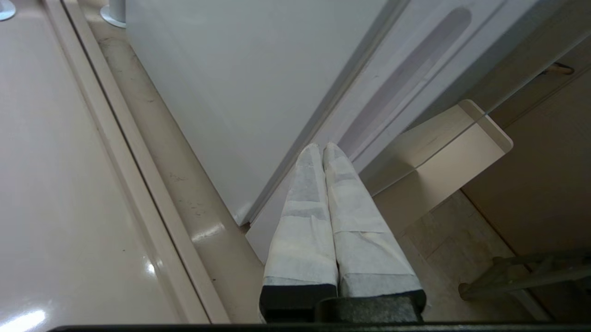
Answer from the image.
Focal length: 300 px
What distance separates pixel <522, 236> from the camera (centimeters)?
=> 196.4 cm
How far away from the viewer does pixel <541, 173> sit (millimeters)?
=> 1807 mm
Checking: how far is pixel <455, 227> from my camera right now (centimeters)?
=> 197.9 cm
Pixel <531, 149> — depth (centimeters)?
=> 181.8 cm
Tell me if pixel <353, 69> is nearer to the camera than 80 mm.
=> no
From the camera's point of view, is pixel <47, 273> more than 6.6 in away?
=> yes
